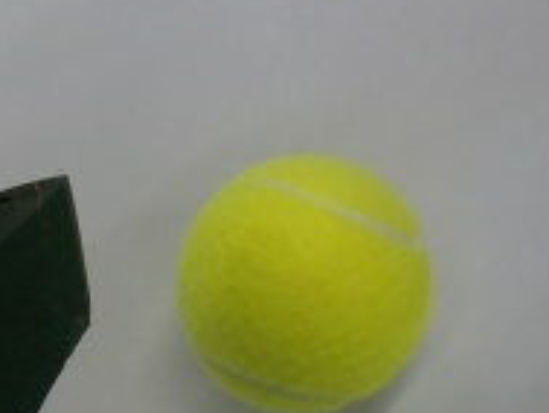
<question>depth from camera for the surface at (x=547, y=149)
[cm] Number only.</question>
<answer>22.6</answer>
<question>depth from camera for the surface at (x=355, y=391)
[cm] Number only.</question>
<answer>14.7</answer>
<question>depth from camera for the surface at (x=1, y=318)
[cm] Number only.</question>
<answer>7.6</answer>
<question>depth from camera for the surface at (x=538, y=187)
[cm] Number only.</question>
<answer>21.9</answer>
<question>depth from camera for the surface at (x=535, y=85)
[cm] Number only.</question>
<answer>23.7</answer>
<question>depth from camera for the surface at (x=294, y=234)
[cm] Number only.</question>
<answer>13.7</answer>
